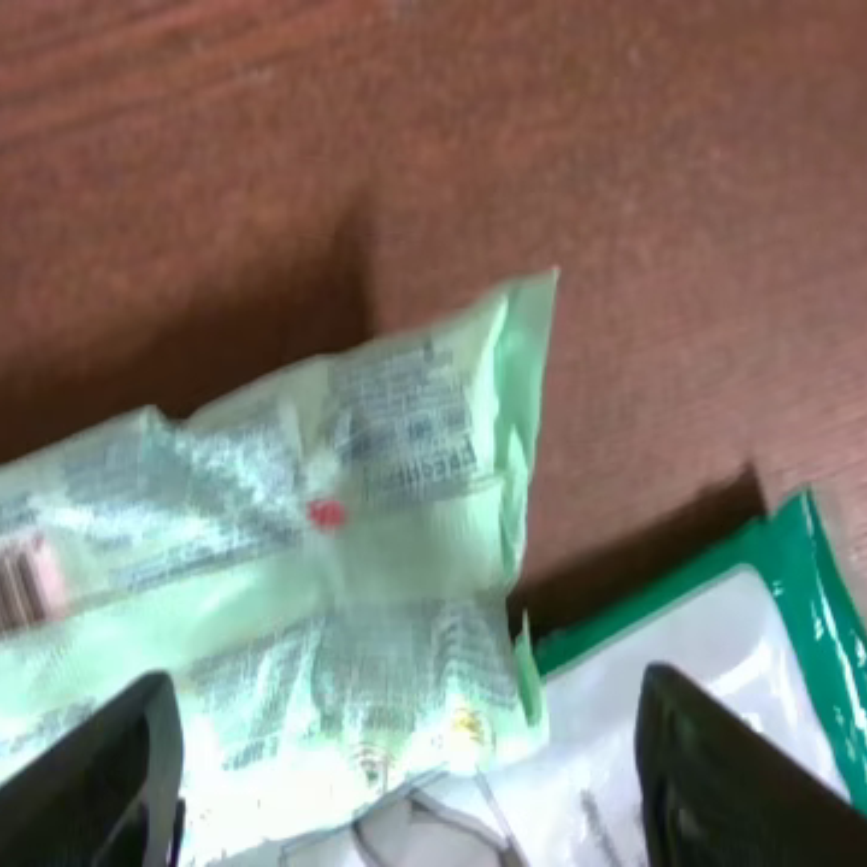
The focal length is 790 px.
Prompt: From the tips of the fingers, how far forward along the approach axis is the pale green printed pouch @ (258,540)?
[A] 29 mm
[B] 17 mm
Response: A

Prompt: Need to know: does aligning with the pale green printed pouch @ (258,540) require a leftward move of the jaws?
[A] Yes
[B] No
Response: A

